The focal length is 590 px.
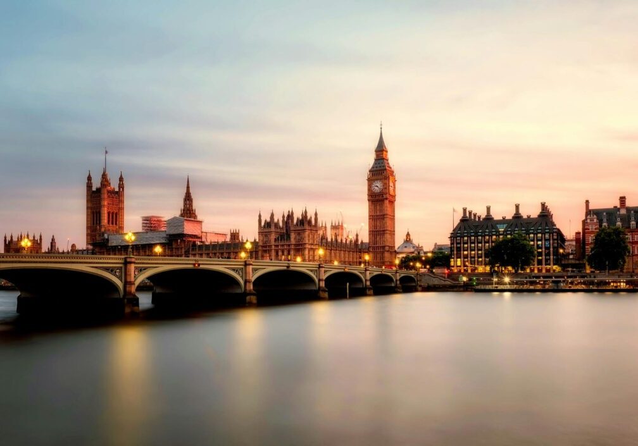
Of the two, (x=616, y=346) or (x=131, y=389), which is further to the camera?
(x=616, y=346)

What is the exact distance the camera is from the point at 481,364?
88.7 feet

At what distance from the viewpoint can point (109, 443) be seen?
1510 cm

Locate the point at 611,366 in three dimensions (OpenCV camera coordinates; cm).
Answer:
(1312, 645, 2638)

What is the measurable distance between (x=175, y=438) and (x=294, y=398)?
538 centimetres

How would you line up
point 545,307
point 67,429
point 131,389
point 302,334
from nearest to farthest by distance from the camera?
point 67,429 < point 131,389 < point 302,334 < point 545,307

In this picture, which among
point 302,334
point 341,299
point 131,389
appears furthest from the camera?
point 341,299

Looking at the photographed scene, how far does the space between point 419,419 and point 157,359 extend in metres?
14.6

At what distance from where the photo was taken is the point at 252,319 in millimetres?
47500

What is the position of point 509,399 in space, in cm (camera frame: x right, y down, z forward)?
(640, 594, 1975)

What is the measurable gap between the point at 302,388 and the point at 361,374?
3.84m

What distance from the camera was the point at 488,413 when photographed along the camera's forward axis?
17.9m

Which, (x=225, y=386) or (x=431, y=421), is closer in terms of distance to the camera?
(x=431, y=421)

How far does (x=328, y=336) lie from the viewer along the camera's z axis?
3756 cm

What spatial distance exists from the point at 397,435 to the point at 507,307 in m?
51.4

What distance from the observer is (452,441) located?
1523 centimetres

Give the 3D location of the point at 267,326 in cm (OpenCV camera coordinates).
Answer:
(-371, 741, 4219)

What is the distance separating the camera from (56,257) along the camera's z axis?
38969 millimetres

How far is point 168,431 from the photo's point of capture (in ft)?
52.8

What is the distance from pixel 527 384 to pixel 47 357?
2133cm

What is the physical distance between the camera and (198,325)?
139 feet

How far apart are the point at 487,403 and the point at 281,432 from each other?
7157 mm

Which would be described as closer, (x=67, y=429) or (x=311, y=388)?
(x=67, y=429)
